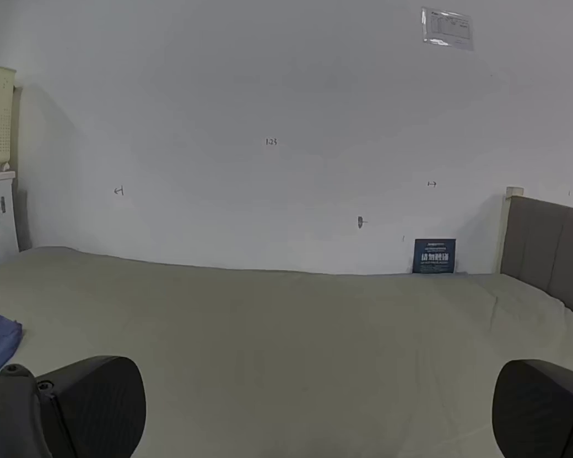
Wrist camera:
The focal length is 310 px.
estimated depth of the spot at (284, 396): 49.7cm
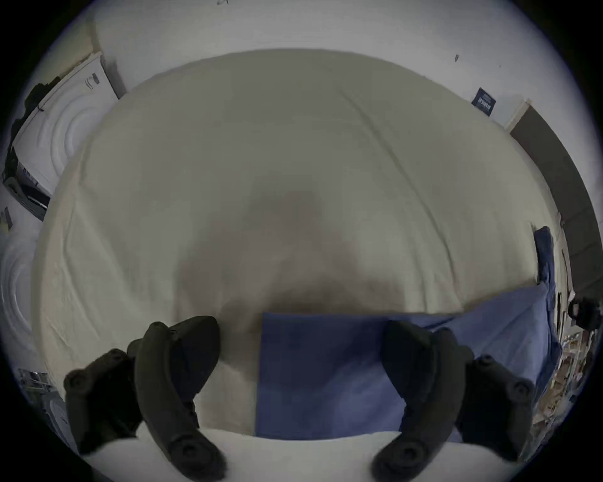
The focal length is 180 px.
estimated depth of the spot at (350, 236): 10.9cm
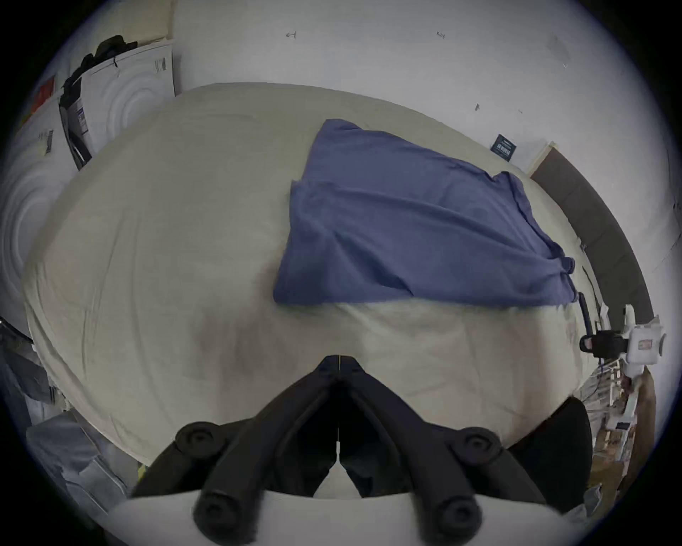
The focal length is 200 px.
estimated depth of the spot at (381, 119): 44.2cm
